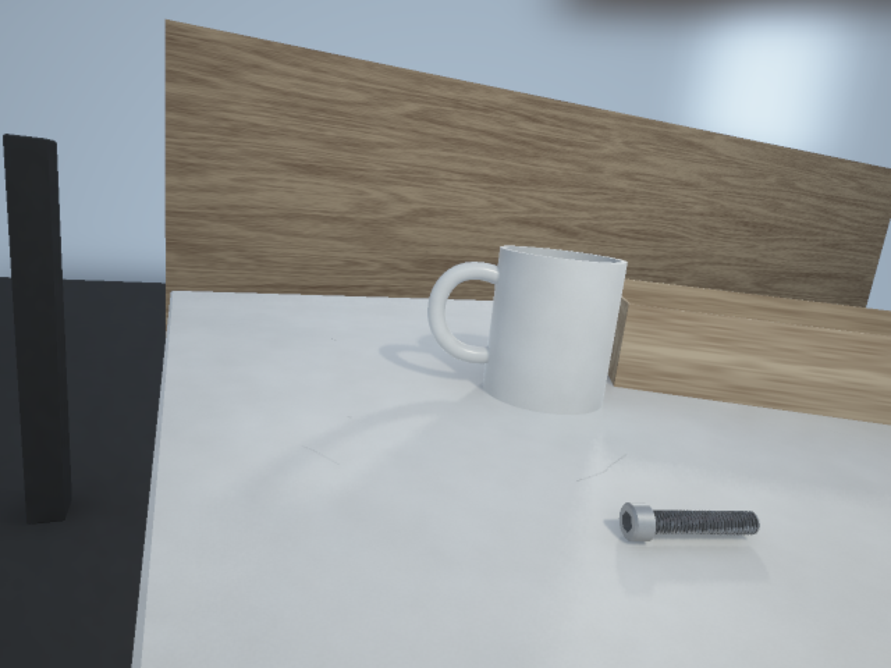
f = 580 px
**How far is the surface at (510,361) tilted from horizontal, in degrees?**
~90 deg

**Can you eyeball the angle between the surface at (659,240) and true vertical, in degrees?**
~0 deg

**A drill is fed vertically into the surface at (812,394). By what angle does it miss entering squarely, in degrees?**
~90 deg

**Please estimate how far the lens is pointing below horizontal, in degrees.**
~13 deg

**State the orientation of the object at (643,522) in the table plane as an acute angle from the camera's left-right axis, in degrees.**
~9 deg

